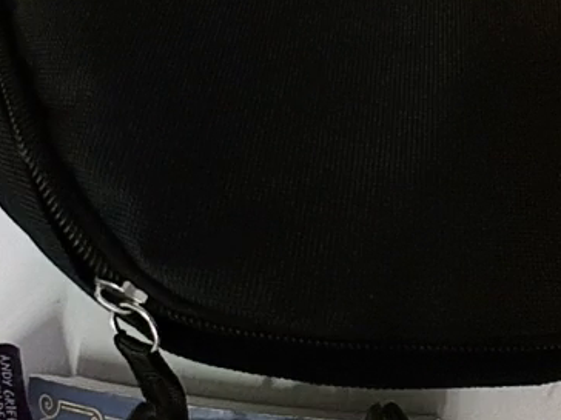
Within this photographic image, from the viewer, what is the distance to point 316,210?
11.5 cm

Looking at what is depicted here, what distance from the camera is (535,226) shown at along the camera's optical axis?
0.108 m

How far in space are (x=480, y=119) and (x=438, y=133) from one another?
11mm

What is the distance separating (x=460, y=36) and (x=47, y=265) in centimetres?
19.8

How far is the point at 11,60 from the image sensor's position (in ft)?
0.387

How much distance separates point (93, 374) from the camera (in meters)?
0.201

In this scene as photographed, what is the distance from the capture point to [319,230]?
0.374 ft

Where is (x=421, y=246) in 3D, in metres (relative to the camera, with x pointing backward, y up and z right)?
(-0.112, -0.008, 0.030)

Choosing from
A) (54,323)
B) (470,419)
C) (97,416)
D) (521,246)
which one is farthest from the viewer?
(54,323)

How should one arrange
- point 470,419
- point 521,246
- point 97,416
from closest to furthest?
point 521,246 → point 470,419 → point 97,416

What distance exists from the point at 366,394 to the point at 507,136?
8.2 cm

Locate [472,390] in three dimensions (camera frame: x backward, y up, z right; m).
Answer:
(-0.134, -0.050, 0.052)

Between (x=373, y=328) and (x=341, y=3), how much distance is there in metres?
0.079

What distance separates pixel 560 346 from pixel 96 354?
0.170 metres

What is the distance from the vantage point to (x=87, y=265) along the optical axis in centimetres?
10.9

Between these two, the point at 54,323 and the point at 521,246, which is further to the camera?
the point at 54,323

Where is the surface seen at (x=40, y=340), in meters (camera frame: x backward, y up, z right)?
(-0.221, -0.061, -0.108)

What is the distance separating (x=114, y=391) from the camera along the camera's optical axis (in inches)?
6.69

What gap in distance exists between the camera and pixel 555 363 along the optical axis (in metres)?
0.101

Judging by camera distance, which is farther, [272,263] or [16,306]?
[16,306]

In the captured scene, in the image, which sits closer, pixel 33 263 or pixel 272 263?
pixel 272 263

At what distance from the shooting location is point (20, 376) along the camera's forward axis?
185 mm

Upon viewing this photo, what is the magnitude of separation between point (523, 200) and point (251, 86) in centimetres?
6.7
